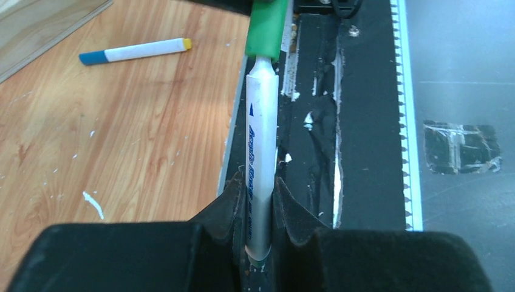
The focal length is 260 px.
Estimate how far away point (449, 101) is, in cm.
23.2
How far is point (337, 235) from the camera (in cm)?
3.4
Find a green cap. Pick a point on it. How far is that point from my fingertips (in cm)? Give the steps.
Where the fingertips would meet: pixel (261, 181), depth ≈ 14.9 cm
Green cap: pixel (269, 12), depth ≈ 8.9 cm
Forward = object depth - fingertip depth = 8.9 - 14.9 = -6.0 cm
Right of the fingertips ≈ 0.3 cm
Down from the fingertips ≈ -6.5 cm
Distance = √(forward² + right² + down²) = √((-6.0)² + 0.3² + (-6.5)²) = 8.9 cm
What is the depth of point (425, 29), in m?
0.262
